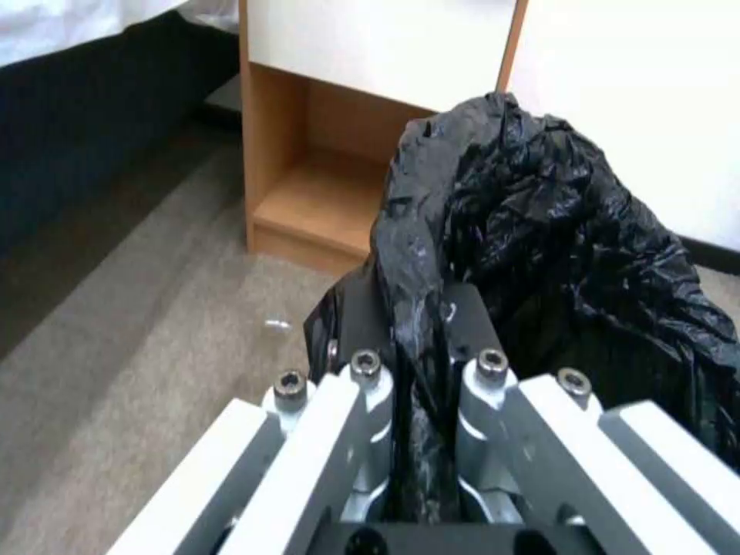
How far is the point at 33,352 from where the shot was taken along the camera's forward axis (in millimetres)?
529

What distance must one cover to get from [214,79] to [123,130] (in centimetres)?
22.3

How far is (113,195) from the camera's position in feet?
2.582

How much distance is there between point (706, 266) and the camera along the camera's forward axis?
95.1 centimetres

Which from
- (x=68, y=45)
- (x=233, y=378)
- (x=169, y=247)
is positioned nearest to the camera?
(x=68, y=45)

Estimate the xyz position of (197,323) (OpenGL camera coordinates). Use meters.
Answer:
(-0.275, -0.056, -0.607)

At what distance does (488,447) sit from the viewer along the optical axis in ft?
0.289

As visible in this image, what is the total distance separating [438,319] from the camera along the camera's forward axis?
10.1cm

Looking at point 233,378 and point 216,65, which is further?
point 216,65

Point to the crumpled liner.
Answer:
(555,231)

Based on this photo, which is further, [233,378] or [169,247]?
[169,247]

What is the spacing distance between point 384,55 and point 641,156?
2.344ft

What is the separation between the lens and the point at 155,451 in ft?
1.535

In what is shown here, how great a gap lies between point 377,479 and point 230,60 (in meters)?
0.757

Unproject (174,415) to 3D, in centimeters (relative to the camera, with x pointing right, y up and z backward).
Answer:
(-25.8, -13.9, -50.1)

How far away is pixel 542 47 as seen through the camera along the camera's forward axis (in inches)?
32.26

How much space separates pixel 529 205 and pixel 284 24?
0.483m

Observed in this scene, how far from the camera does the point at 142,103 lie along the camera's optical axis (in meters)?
0.527
